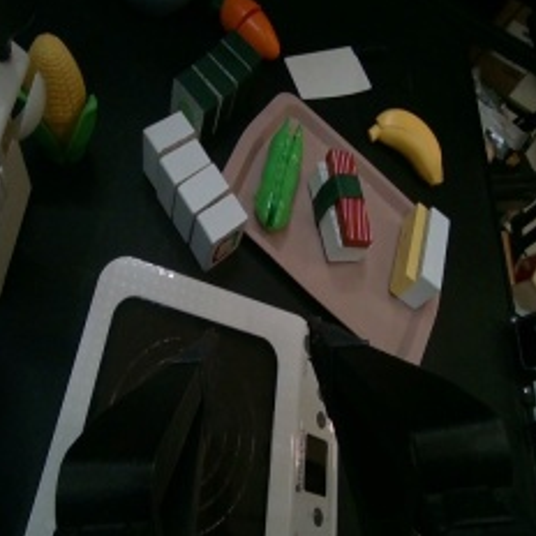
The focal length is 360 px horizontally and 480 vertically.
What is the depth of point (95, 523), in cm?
6.9
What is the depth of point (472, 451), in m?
0.072
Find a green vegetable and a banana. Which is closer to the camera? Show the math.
Green vegetable: pixel (283, 176), depth ≈ 27.3 cm
Banana: pixel (407, 142), depth ≈ 33.7 cm
Compare the depths: 27.3 < 33.7
Closer: green vegetable
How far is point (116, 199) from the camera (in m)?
0.250
